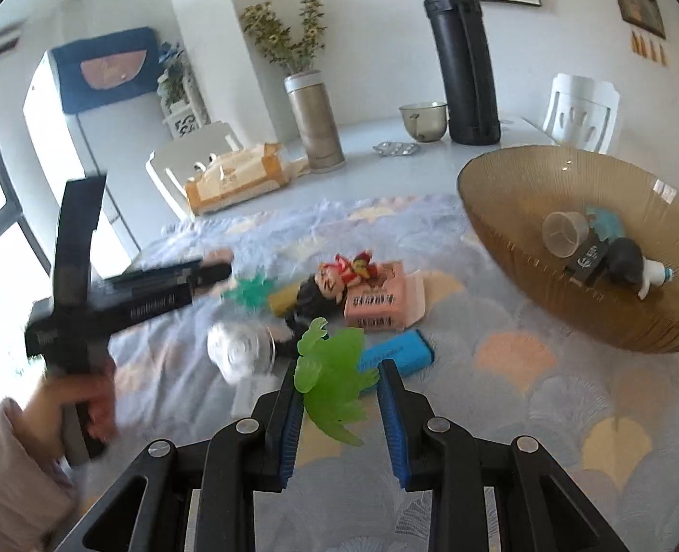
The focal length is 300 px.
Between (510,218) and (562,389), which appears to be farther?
(510,218)

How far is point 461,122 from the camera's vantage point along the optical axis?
1.653 feet

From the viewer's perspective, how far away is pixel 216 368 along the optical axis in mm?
212

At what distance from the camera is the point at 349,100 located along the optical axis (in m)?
0.93

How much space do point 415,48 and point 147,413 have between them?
111.6cm

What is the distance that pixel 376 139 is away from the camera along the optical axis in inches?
27.05

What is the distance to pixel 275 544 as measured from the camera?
102 millimetres

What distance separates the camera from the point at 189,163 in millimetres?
730

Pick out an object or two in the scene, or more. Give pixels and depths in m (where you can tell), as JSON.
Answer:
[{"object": "pink box", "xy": [377, 300], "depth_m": 0.204}, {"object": "light green spiky toy", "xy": [334, 374], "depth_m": 0.112}, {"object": "blue block", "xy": [397, 348], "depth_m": 0.176}, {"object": "teal spiky toy", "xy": [250, 288], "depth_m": 0.265}, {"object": "brown ribbed bowl", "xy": [527, 250]}, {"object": "clear cup", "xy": [563, 232]}]

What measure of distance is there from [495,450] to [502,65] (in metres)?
1.11

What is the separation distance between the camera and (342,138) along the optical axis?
2.568 feet

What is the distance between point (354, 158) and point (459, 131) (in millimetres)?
227

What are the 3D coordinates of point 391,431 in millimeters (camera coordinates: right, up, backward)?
(16, -48, -82)

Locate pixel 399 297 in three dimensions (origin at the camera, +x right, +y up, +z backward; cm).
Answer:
(4.1, -1.5, -20.1)

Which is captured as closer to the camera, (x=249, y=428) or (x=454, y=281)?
(x=249, y=428)

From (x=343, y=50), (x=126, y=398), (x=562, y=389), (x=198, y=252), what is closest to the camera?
(x=562, y=389)

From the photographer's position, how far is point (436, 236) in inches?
11.15

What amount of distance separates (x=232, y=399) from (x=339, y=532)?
4.62 inches
